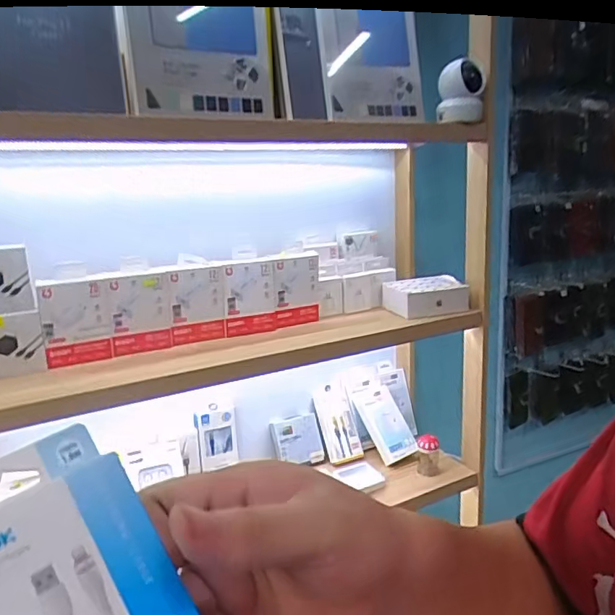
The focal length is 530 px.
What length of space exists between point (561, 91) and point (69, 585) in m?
1.529

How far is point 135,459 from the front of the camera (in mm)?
1057

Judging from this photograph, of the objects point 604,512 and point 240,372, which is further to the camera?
point 240,372

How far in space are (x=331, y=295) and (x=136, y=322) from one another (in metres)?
0.396

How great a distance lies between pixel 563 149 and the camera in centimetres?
146.8

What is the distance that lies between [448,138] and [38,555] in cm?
98.5

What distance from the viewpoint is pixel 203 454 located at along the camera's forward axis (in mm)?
1158

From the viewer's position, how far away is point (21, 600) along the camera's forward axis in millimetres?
166

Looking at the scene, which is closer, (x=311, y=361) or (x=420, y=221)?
(x=311, y=361)

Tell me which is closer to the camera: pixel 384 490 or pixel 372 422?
pixel 384 490

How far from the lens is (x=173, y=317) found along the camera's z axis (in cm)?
94.1

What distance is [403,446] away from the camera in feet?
4.032

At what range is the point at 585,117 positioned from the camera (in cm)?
144.1

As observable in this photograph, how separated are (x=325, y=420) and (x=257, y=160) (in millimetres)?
615

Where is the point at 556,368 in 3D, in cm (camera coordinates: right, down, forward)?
(76.5, 18.8, 163.5)

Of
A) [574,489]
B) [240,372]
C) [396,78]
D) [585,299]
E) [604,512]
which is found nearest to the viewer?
[604,512]

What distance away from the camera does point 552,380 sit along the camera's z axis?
5.378 ft

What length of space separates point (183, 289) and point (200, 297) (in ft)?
0.110

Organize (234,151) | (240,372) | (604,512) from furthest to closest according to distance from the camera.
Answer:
(234,151) → (240,372) → (604,512)

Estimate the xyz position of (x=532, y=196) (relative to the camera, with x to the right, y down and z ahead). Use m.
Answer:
(0.628, -0.310, 1.484)

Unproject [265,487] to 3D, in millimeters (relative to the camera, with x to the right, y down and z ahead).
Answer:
(-19, 81, 238)

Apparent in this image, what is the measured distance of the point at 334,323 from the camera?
107.9 centimetres

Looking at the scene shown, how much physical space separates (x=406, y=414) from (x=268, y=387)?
381mm
